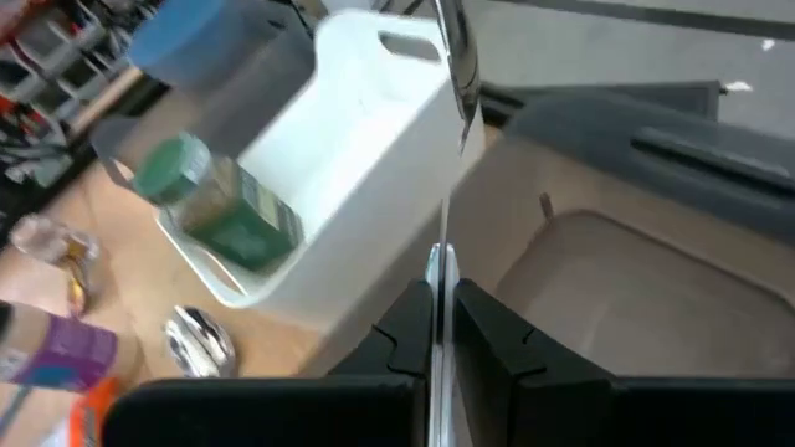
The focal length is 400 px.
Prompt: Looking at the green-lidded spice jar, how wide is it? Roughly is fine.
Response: 50 mm, roughly.

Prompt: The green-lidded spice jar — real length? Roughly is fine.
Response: It's about 101 mm long.

